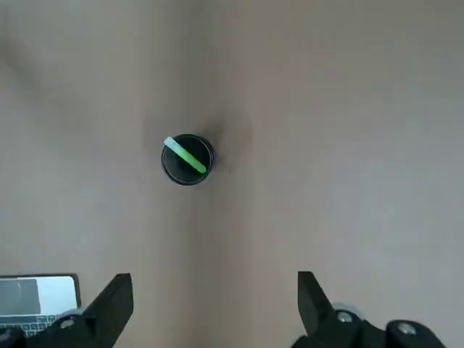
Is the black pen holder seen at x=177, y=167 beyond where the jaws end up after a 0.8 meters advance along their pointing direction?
no
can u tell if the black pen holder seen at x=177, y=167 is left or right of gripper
left
